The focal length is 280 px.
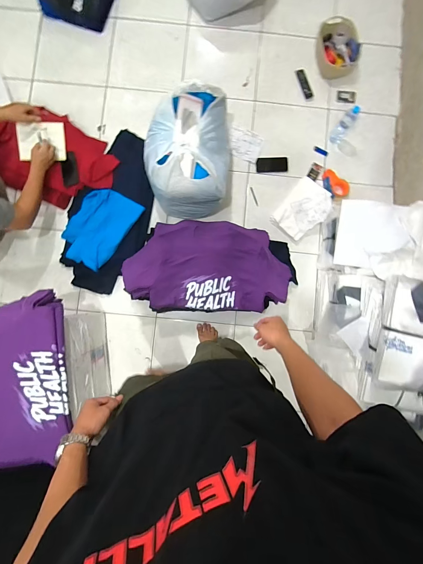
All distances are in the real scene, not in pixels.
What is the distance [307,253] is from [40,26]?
69.56 inches

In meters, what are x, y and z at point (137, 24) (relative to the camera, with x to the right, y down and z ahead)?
(-0.375, -1.308, 1.438)

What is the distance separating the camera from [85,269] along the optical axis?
4.349 ft

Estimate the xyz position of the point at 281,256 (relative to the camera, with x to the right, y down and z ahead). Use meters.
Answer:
(0.352, -0.130, 1.416)

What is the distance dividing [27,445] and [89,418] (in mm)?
538

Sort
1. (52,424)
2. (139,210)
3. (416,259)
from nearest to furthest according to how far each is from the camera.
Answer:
(52,424)
(416,259)
(139,210)

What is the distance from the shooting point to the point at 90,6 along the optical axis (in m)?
1.37

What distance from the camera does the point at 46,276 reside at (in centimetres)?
139.3

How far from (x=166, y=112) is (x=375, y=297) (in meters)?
1.07

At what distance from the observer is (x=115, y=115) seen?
144.0 cm

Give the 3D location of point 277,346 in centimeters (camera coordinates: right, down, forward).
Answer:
(15.3, 15.0, 65.5)

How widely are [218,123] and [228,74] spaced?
49.3 centimetres

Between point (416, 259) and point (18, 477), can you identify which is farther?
point (416, 259)

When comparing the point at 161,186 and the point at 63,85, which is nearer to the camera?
the point at 161,186

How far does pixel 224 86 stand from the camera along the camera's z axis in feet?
4.67

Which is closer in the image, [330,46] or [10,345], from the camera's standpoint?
[10,345]

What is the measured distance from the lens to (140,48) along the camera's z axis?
1441 mm

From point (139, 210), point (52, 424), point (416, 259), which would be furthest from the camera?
point (139, 210)

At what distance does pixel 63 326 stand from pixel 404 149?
1.72 m

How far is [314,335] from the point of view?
134.5 cm

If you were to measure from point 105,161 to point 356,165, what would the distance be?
123.4cm

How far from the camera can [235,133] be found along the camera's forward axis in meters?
1.42

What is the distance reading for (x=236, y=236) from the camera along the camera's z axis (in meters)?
1.17
